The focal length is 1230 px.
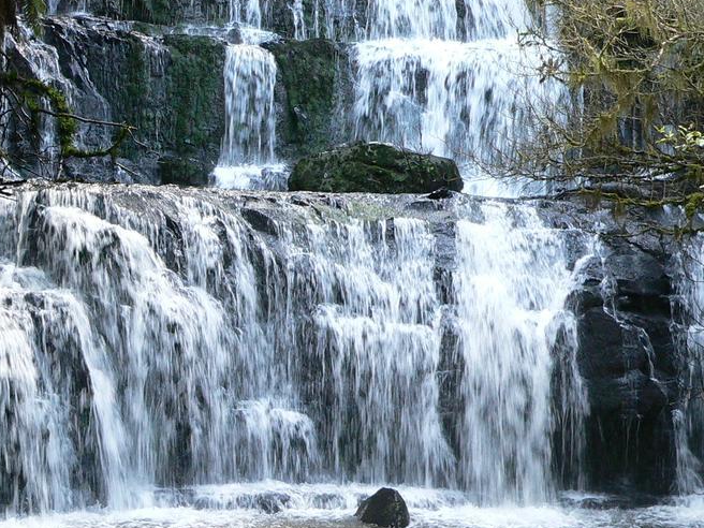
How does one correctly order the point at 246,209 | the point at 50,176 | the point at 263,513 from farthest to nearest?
the point at 50,176 → the point at 246,209 → the point at 263,513

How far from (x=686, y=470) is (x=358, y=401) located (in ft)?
12.7

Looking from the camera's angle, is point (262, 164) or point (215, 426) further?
point (262, 164)

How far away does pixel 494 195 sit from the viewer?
1883 cm

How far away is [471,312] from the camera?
48.3ft

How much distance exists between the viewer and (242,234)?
1438 centimetres

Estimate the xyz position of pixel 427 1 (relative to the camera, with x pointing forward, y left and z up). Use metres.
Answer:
(22.57, -1.40, 4.84)

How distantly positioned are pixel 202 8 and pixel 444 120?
481 cm

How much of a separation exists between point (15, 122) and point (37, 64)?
2.06 m

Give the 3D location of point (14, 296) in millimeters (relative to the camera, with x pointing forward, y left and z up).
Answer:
(12609, 3497, -340)

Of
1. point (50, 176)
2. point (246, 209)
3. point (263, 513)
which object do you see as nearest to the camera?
point (263, 513)

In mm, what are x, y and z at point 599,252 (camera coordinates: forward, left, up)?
(15140, -3028, 140)

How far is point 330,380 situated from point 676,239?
444 cm

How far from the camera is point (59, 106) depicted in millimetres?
14878

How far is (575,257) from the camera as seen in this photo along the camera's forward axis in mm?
15171

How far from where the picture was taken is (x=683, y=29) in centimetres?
1365

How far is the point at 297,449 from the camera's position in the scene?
45.2ft

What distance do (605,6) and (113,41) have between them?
27.1 ft

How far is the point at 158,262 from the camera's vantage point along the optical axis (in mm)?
13826

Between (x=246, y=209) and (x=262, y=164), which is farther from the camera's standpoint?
(x=262, y=164)

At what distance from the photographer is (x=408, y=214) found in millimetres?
15375

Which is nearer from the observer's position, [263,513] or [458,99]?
[263,513]

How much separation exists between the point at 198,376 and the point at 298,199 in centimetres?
281
